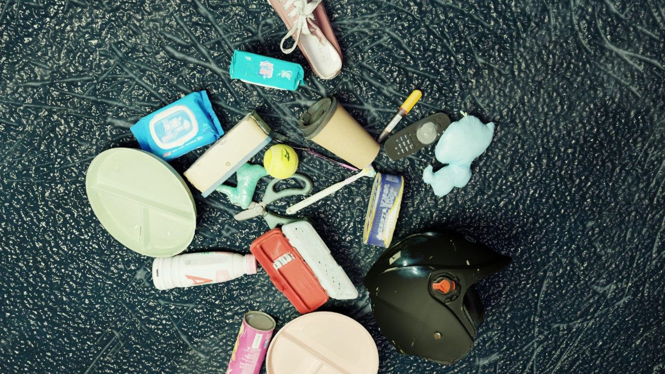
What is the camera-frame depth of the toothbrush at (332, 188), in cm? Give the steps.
Edge pixels: (287, 214), (374, 169)
True span parallel to the image plane ~ 18.9 cm
Span in the image = sqrt((374 - 287)**2 + (214 - 169)**2) = 98 px
Focal length ~ 480 px
Distance from the camera = focal length * true span / span in the image = 480 * 18.9 / 98 = 92.6 cm
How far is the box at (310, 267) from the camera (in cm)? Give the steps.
Edge pixels: (273, 228), (325, 303)
True span parallel to the image plane ~ 18.2 cm
Span in the image = sqrt((325 - 273)**2 + (303 - 228)**2) = 91 px
Distance from the camera = focal length * true span / span in the image = 480 * 18.2 / 91 = 96.0 cm
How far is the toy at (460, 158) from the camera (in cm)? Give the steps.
Edge pixels: (478, 118), (434, 194)
True span parallel to the image plane ~ 16.8 cm
Span in the image = sqrt((478 - 434)**2 + (194 - 118)**2) = 88 px
Distance from the camera = focal length * true span / span in the image = 480 * 16.8 / 88 = 91.6 cm
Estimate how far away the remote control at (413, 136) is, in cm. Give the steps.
Edge pixels: (385, 152), (450, 118)
True span parallel to the image plane ~ 13.9 cm
Span in the image = sqrt((450 - 385)**2 + (152 - 118)**2) = 73 px
Distance from the camera = focal length * true span / span in the image = 480 * 13.9 / 73 = 91.4 cm
